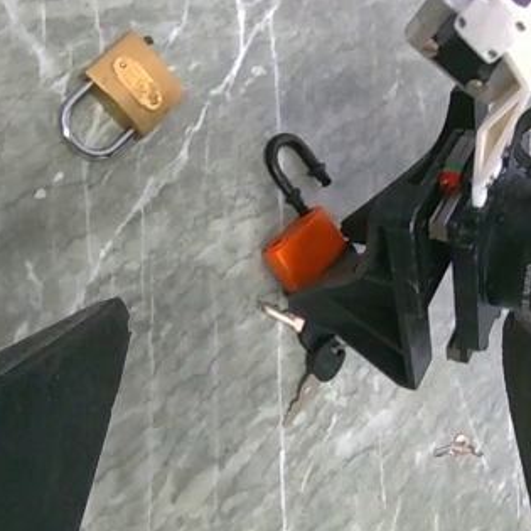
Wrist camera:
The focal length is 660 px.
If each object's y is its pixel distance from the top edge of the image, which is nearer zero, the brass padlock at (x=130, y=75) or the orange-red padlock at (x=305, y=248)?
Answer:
The brass padlock.
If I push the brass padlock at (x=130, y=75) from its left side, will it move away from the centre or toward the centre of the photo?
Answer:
Toward the centre.
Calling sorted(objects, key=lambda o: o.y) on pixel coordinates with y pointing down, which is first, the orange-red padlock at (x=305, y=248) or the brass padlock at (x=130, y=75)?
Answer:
The brass padlock.
